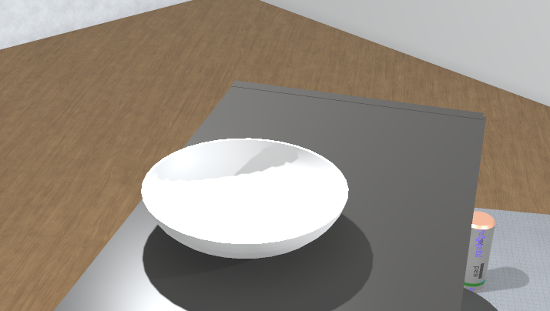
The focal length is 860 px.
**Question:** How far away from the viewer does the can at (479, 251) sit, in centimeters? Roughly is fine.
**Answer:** 141 centimetres

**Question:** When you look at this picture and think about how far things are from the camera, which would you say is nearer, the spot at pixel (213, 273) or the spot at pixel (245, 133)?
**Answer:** The spot at pixel (213, 273)

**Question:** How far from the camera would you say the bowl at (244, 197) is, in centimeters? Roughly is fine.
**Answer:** 82 centimetres

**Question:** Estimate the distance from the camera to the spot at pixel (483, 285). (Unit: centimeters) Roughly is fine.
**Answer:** 145 centimetres

